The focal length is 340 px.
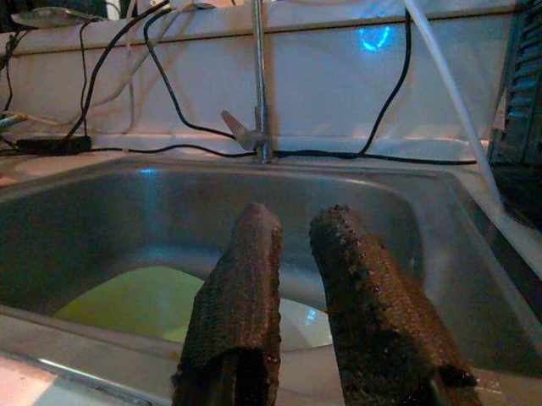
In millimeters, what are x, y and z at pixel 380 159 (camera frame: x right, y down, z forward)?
(164, -60, 506)

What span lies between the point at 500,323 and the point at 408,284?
136 millimetres

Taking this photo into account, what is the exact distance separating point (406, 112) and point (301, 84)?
161 millimetres

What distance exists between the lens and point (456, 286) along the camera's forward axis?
0.200 m

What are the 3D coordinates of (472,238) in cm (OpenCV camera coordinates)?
(15.2, 3.0, 25.4)

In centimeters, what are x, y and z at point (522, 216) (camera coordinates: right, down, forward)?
(20.5, 1.4, 27.5)

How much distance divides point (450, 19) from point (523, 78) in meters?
0.131

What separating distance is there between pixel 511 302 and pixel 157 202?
48.9 cm

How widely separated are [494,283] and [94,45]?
0.686 meters

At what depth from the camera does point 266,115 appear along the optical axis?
1.693ft

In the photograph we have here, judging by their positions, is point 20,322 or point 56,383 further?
point 20,322

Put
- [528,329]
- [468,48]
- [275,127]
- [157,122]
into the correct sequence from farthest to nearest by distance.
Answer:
1. [157,122]
2. [275,127]
3. [468,48]
4. [528,329]

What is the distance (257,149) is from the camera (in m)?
0.527

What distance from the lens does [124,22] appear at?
0.576 meters

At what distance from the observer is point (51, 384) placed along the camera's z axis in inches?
5.16

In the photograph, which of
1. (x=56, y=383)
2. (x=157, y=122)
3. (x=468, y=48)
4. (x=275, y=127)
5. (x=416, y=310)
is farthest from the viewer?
(x=157, y=122)

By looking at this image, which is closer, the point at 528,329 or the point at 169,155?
the point at 528,329

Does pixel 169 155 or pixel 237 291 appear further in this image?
pixel 169 155

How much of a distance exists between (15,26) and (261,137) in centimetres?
63.8

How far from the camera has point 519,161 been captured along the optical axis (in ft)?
1.025

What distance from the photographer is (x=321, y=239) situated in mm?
95

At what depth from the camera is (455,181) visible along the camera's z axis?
1.301 feet

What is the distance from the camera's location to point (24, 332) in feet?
0.518
